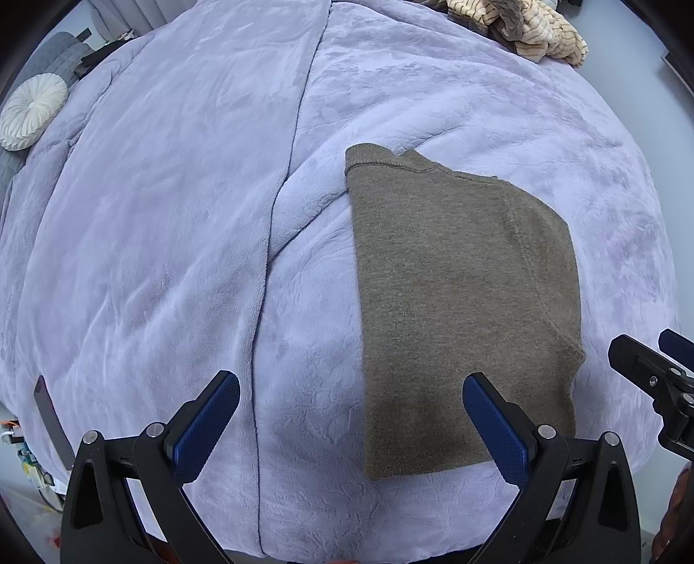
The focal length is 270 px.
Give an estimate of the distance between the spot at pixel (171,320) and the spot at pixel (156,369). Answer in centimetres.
The Euclidean distance from the spot at pixel (171,320) to the spot at pixel (156,369) measures 5.3 cm.
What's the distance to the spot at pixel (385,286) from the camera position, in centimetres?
The depth of the spot at pixel (385,286) is 19.8 cm.
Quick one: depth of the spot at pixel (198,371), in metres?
The range from the camera to the spot at pixel (198,371) is 0.216 m.
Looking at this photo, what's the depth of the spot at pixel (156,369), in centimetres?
The distance from the camera to the spot at pixel (156,369) is 21.0 cm.
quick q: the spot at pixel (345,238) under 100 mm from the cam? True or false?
false
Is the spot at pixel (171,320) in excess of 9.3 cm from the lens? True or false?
true
